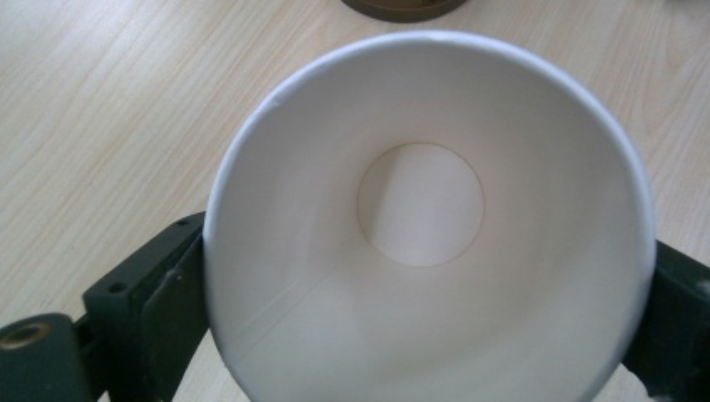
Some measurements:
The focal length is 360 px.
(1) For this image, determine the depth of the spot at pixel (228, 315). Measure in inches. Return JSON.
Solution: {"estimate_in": 3.1}
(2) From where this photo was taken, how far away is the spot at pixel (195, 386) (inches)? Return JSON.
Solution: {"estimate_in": 6.9}
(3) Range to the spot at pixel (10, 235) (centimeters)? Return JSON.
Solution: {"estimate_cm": 19.5}
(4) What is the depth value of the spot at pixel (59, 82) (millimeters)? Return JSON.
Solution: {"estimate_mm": 216}
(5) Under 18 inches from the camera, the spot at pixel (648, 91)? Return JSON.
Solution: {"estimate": true}
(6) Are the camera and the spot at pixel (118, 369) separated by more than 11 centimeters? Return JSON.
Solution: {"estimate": false}
